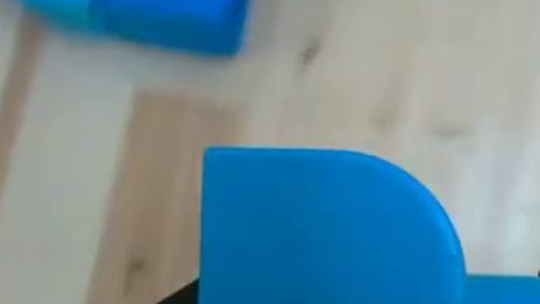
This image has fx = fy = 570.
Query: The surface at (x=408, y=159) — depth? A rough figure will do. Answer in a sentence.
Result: Relative to the camera, the surface at (x=408, y=159) sits at a depth of 0.20 m.
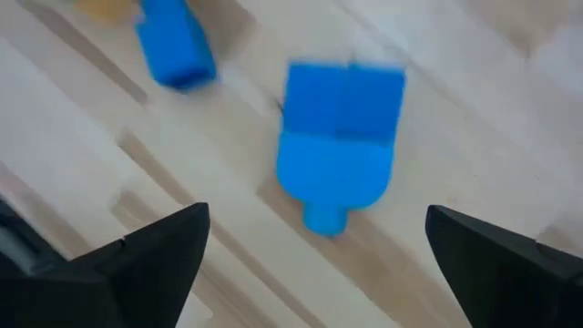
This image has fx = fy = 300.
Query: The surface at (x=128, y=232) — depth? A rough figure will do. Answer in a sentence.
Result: Relative to the camera, the surface at (x=128, y=232) sits at a depth of 0.22 m.
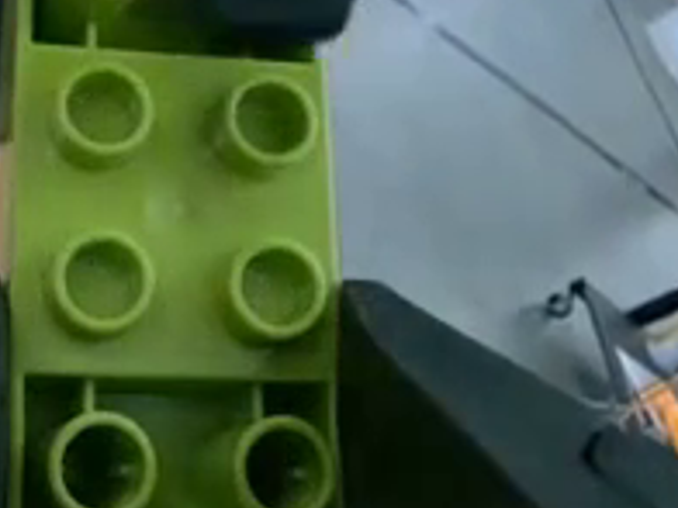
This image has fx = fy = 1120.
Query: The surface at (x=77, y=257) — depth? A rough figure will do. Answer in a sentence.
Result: Relative to the camera, the surface at (x=77, y=257) sits at a depth of 0.10 m.
